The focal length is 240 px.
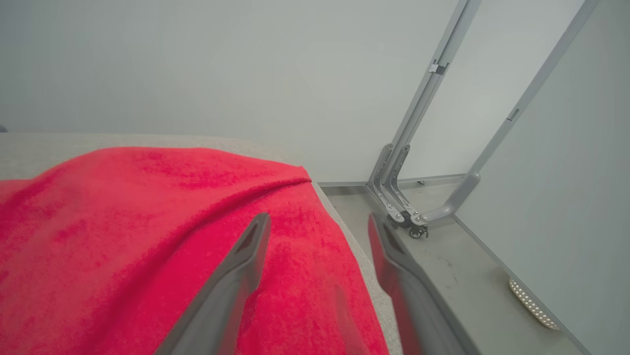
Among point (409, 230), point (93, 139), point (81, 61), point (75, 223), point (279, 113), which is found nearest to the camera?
point (75, 223)

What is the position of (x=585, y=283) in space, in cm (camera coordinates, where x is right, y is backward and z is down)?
(62.6, -52.6, 20.0)

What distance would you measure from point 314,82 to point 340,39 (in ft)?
0.359

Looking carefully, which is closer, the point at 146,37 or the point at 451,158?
the point at 146,37

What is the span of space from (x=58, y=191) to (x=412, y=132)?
84.9cm

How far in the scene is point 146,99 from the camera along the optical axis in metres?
0.499

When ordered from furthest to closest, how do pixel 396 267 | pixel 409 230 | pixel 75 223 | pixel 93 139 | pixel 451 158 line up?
pixel 451 158, pixel 409 230, pixel 93 139, pixel 75 223, pixel 396 267

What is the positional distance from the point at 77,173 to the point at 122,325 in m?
0.094

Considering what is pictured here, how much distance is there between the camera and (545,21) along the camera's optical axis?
72.7cm

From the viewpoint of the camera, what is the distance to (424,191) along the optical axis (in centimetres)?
107.5

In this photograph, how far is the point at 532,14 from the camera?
696 mm

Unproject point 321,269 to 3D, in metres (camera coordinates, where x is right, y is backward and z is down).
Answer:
(0.004, -0.127, 0.038)

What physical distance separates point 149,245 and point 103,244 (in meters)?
0.021

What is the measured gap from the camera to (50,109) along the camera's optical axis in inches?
17.63

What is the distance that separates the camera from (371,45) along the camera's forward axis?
591 mm

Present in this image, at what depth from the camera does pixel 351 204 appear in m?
0.881

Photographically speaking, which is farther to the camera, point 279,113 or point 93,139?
point 279,113

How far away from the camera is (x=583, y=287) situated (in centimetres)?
52.9

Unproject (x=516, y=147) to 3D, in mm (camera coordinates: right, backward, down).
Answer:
(552, -649, -135)

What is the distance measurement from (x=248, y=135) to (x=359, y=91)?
1.059 feet

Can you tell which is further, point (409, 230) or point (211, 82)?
point (409, 230)

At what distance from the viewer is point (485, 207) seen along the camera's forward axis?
0.730 meters

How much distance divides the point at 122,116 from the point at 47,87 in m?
0.124
